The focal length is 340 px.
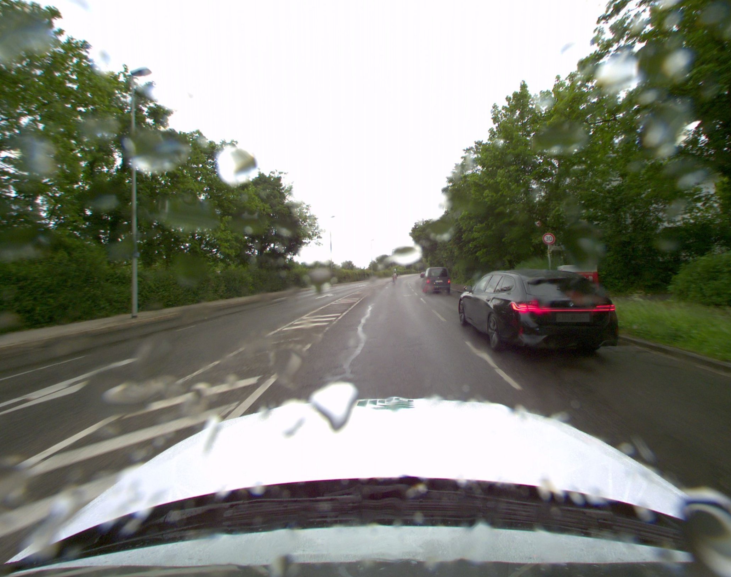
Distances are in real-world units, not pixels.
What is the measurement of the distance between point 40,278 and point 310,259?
5320 cm

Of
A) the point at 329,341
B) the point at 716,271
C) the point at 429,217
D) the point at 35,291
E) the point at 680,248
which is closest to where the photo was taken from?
the point at 329,341

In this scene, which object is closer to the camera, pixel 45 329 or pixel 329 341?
pixel 329 341

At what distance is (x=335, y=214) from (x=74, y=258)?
1552 inches

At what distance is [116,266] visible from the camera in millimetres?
16156

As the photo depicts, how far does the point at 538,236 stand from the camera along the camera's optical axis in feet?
60.9

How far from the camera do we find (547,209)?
763 inches

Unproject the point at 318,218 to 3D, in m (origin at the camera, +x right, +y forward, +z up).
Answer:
(-5.21, 38.13, 7.79)

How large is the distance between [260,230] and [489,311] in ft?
88.1

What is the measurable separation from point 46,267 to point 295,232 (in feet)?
71.3

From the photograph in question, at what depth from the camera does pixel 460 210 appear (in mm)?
25349

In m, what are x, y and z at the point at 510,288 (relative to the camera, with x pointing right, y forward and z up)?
(2.30, 5.32, 0.00)

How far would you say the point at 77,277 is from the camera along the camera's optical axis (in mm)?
13184

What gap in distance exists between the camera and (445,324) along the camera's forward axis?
8966 millimetres

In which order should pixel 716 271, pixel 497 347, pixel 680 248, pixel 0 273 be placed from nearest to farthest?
1. pixel 497 347
2. pixel 716 271
3. pixel 0 273
4. pixel 680 248

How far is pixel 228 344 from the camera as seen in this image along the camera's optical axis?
705 cm

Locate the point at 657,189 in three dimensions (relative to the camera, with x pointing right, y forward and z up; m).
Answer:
(11.40, 12.70, 3.81)

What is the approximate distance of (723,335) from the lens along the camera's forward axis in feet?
17.0

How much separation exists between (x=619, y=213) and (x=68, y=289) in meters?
24.5

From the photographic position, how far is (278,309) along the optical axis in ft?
46.5

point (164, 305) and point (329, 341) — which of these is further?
point (164, 305)

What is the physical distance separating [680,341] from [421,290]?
58.0ft

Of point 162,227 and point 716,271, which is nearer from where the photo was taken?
point 716,271
